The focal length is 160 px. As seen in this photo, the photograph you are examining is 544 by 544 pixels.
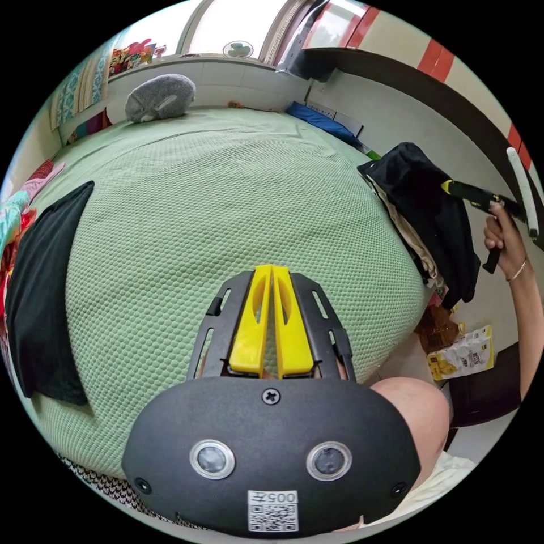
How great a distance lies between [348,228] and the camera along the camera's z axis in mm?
278

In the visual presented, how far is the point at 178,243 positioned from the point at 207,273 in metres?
0.060

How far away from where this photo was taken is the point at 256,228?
0.733 feet

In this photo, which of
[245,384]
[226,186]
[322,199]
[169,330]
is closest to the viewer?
[245,384]

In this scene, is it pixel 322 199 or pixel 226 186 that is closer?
pixel 226 186

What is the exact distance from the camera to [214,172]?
0.865 ft

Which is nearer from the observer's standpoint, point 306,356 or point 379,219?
point 306,356

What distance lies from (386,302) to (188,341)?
0.286 meters

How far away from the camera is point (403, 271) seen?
0.272 metres

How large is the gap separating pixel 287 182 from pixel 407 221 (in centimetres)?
30.0

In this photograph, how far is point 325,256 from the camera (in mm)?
234

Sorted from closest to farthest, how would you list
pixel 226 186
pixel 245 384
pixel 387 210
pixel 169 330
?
1. pixel 245 384
2. pixel 169 330
3. pixel 226 186
4. pixel 387 210

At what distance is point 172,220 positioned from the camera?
0.193m

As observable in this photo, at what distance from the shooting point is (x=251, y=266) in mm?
197

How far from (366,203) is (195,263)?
1.365 ft

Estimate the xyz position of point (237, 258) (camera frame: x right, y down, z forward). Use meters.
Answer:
(-0.047, -0.024, 0.197)

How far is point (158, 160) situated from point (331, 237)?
41.8 cm

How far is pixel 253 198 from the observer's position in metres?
0.251

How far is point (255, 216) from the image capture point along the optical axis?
23.3 cm

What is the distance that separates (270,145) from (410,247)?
0.486 m

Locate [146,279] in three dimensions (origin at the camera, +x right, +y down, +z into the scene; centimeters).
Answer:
(-15.1, 0.3, 15.2)

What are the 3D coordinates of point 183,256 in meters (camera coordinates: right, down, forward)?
(-0.112, -0.025, 0.177)

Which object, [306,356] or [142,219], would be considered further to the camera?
[142,219]
